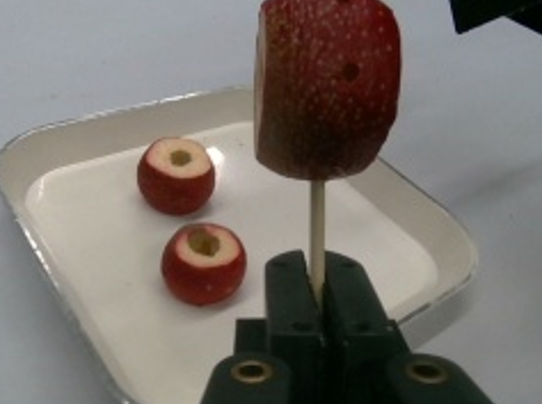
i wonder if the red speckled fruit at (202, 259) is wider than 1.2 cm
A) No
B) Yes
B
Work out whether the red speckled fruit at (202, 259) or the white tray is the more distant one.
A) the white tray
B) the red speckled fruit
A
